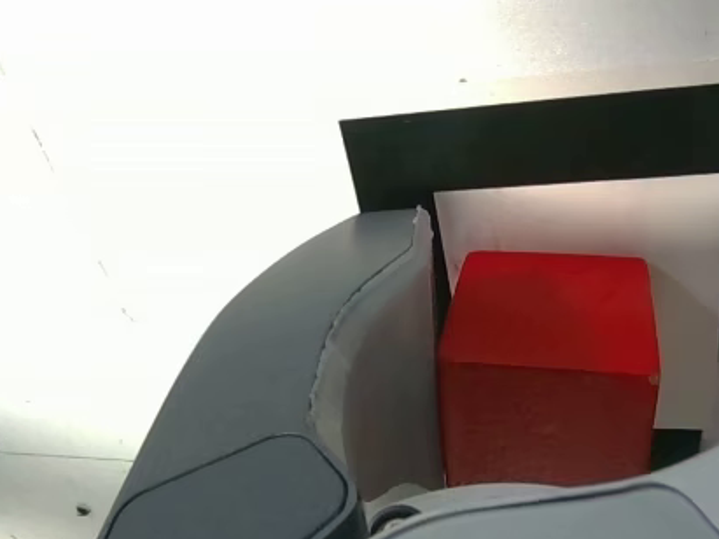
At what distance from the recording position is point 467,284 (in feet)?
0.471

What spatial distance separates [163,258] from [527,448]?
106 millimetres

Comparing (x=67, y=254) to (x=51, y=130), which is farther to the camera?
(x=67, y=254)

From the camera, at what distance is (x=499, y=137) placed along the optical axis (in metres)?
0.140

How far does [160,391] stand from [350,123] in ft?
0.367

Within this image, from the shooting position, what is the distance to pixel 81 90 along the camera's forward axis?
164 mm

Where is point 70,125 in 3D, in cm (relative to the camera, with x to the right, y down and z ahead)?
(-6.9, -3.5, 17.0)

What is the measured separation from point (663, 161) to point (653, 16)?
0.029m

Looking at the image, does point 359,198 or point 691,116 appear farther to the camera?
point 359,198

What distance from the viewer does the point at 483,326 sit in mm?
132

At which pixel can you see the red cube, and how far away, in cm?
[546, 368], 12.2 cm

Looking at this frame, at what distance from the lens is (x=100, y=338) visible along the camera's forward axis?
0.209m

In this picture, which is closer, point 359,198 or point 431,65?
point 431,65

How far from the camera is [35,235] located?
0.193 m

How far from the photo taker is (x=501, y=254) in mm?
151

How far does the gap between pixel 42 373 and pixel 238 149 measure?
0.378 ft

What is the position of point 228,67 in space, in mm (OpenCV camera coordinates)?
(-28, -43, 150)

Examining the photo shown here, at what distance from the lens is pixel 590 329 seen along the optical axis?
5.02 inches
